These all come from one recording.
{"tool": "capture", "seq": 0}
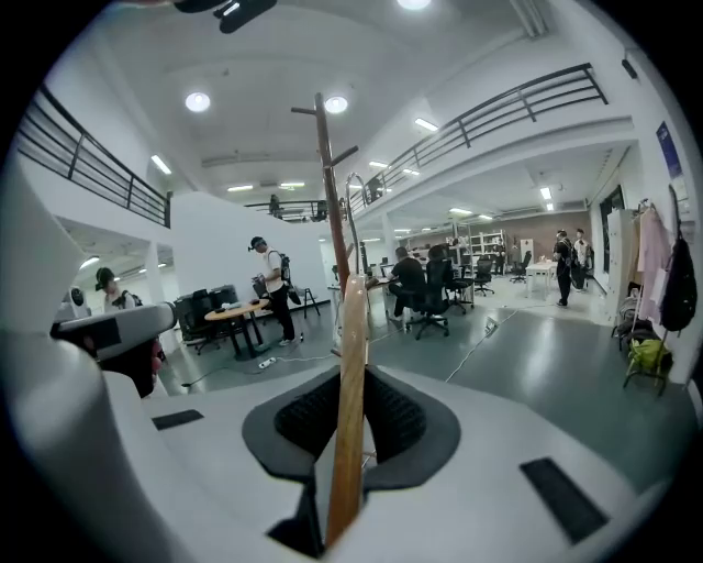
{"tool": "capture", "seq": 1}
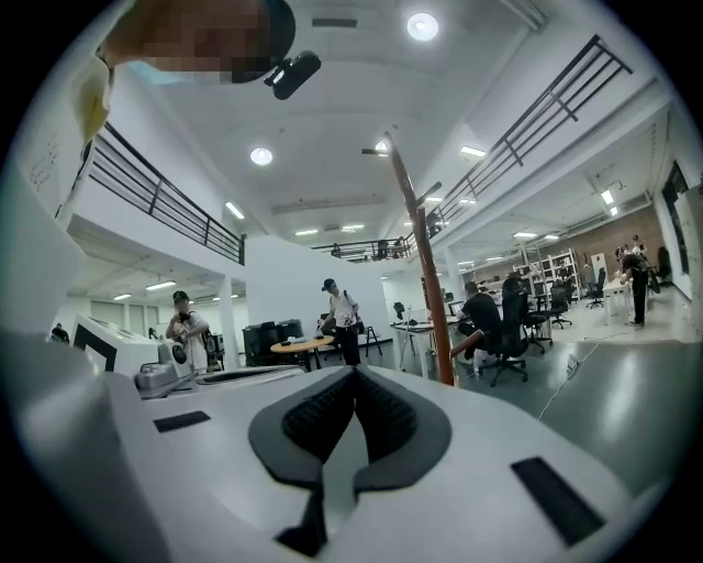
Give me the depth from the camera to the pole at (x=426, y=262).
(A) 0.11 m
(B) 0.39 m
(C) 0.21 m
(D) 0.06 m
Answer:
(B) 0.39 m
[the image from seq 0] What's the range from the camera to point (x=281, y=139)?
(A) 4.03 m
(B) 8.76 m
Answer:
(A) 4.03 m
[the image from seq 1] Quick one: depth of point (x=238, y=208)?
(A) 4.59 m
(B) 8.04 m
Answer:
(A) 4.59 m
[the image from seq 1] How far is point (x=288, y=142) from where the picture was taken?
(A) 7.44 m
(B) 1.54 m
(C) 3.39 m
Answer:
(C) 3.39 m
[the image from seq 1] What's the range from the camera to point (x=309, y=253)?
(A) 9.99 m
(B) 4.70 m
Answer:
(B) 4.70 m
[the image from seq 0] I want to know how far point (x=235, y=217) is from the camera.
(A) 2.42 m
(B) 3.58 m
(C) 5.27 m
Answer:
(B) 3.58 m
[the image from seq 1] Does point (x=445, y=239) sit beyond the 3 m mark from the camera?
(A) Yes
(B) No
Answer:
(A) Yes
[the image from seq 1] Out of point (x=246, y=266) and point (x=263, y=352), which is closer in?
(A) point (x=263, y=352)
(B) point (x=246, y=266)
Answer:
(A) point (x=263, y=352)
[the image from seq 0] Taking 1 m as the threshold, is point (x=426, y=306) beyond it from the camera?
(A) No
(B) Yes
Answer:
(B) Yes
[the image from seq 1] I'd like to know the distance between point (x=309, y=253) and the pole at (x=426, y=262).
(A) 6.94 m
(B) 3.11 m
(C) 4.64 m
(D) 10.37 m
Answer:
(C) 4.64 m
